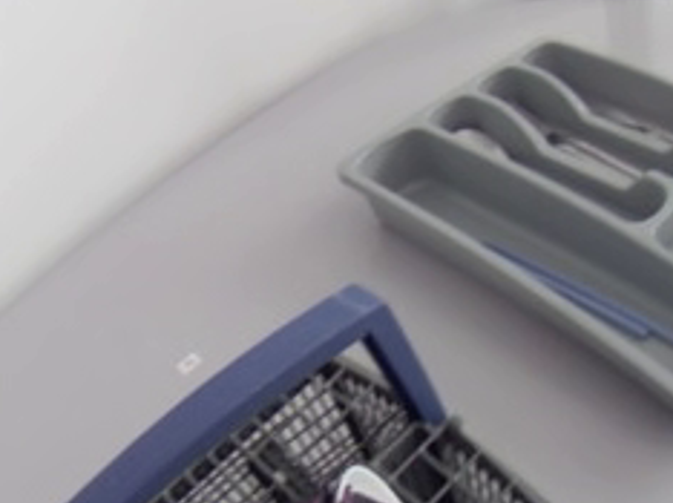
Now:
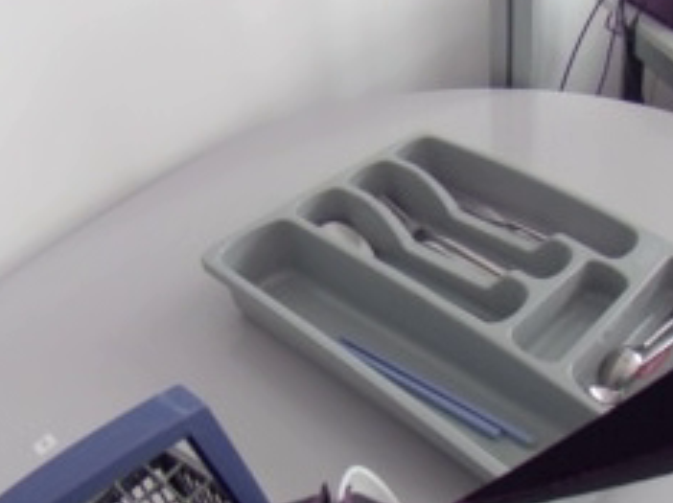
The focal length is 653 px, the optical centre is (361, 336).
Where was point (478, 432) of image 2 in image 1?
[628, 333]
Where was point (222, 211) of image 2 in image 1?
[350, 125]
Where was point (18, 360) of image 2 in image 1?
[156, 285]
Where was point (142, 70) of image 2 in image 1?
out of view
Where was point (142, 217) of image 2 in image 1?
[268, 136]
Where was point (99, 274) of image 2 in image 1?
[231, 195]
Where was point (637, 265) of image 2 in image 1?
out of view
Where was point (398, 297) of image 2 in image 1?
[540, 200]
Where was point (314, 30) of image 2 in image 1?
out of view
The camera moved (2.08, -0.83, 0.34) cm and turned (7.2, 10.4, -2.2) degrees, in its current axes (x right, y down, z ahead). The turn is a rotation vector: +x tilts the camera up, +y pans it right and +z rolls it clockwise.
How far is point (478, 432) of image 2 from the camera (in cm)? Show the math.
Match in image 1: (628, 333)
Lens distortion: too large to triangulate
Depth: about 44.1 cm
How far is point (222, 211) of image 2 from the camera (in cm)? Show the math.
Match in image 1: (350, 125)
Lens distortion: too large to triangulate
Depth: about 69.1 cm
